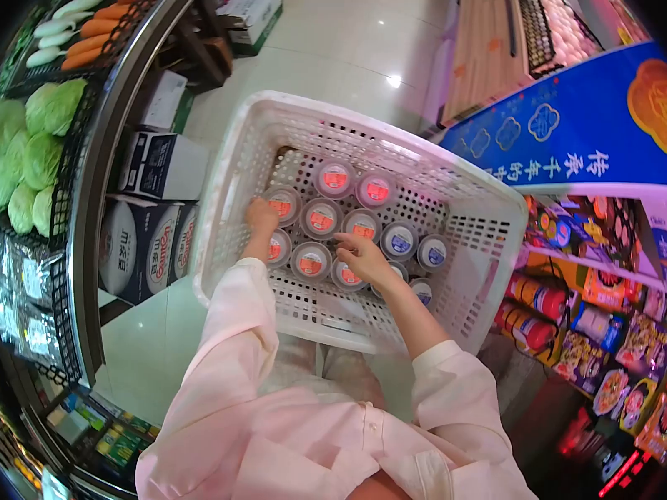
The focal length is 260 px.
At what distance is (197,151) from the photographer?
96.8cm

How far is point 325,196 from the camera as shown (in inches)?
23.32

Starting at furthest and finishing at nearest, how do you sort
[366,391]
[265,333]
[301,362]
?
[301,362] > [366,391] > [265,333]

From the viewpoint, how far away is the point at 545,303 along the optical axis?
785 millimetres

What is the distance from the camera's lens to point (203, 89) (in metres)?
0.973

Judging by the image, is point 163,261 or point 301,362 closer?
point 301,362

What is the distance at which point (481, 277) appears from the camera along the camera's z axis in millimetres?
493

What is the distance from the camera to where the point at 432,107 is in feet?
3.295

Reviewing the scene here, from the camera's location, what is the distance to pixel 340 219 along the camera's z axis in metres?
0.592

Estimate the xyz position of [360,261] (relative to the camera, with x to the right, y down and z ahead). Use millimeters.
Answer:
(43, 18, 413)

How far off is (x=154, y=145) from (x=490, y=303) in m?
1.128

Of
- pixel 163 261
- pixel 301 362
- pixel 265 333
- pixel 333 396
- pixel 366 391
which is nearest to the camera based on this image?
pixel 265 333

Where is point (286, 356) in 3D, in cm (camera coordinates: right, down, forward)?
(-12.3, 27.7, 61.8)

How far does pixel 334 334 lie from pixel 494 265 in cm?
35.6

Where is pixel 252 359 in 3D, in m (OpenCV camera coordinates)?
(-0.087, 0.117, 0.249)

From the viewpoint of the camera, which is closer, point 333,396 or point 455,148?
point 333,396

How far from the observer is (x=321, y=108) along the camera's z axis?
1.141 ft

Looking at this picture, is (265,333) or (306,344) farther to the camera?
(306,344)

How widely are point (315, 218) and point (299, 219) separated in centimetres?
4.5

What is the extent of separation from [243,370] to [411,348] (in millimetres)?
250

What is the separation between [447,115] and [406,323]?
852 millimetres

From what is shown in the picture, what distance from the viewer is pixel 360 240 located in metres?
0.440

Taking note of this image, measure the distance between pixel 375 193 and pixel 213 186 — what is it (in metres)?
0.358
